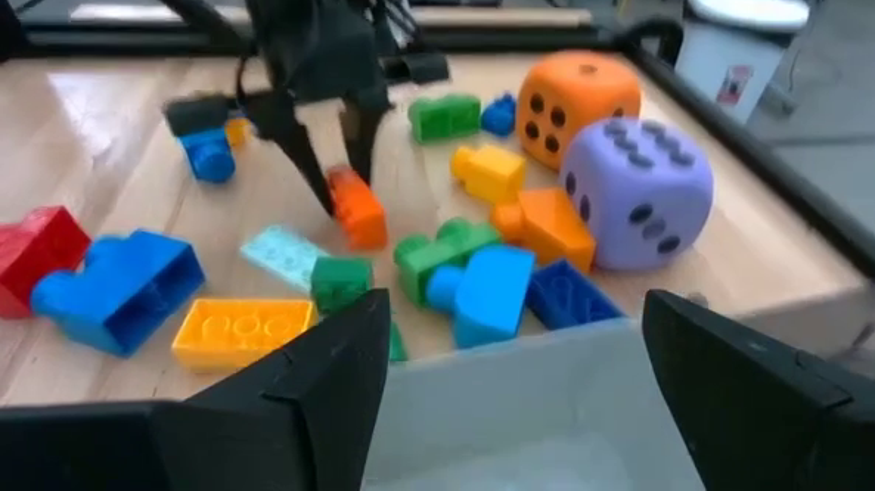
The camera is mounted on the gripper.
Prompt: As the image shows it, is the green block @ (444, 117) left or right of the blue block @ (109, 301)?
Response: right

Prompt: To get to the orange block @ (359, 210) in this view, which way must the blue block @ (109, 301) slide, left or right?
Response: right

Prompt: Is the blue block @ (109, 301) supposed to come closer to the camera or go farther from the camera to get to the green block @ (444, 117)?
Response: farther

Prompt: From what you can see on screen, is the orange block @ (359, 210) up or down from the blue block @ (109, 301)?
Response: up

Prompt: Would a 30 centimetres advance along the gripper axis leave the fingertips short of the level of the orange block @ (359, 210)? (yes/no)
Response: no

